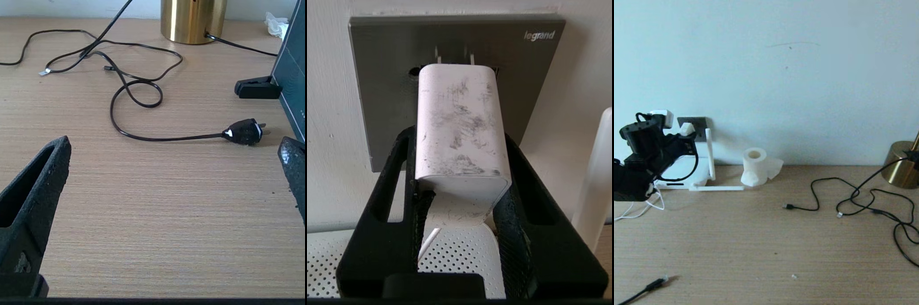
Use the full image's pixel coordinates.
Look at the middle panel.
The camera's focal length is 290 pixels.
How wide is the white adapter at <460, 122>, for grasping purposes?
(A) 30 millimetres
(B) 14 millimetres
A
Given the dark grey wall socket at <393, 74> and the white adapter at <460, 122>, return the one closer to the camera.
(A) the white adapter
(B) the dark grey wall socket
A
